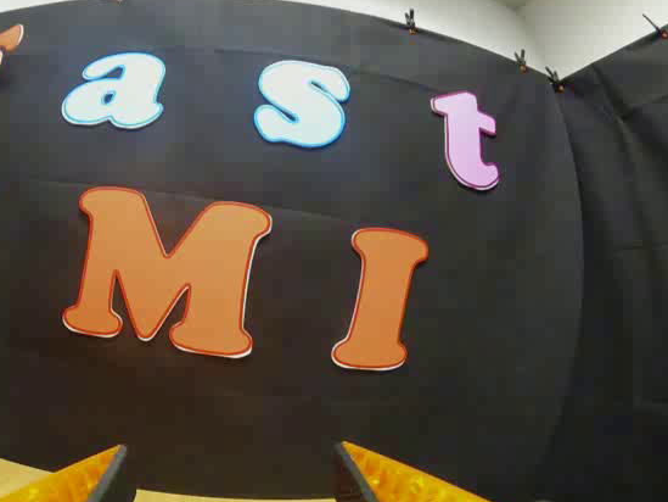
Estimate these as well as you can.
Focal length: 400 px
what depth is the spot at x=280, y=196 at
76.5 cm
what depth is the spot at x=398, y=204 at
84.0 cm
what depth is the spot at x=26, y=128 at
64.0 cm
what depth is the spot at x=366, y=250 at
78.2 cm
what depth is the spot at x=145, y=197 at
67.8 cm
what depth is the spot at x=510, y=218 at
93.4 cm
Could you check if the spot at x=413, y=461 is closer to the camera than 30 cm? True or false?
false
